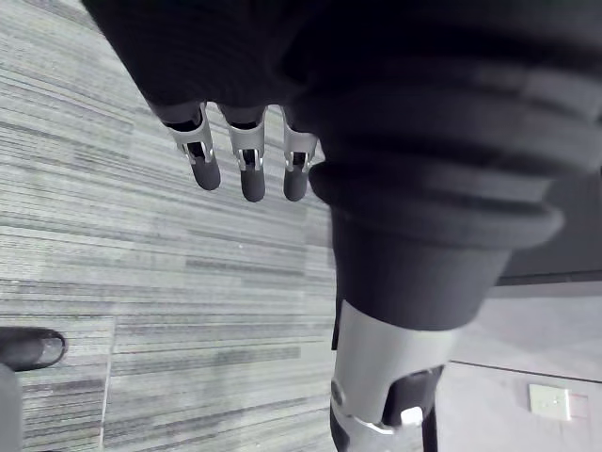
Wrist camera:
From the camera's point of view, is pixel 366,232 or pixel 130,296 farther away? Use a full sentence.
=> Checking pixel 130,296 against pixel 366,232, the farther from the camera turns out to be pixel 130,296.
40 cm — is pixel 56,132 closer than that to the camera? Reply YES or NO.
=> NO
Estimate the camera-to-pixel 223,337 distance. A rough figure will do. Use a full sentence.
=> Pixel 223,337 sits 65 cm from the camera.
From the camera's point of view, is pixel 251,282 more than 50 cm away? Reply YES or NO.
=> YES
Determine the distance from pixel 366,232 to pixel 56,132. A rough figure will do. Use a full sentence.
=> Taking depth into account, pixel 366,232 and pixel 56,132 are 68 cm apart.
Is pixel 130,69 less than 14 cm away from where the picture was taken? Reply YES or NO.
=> YES
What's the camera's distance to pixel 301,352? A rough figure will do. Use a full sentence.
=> Pixel 301,352 has a depth from the camera of 77 cm.
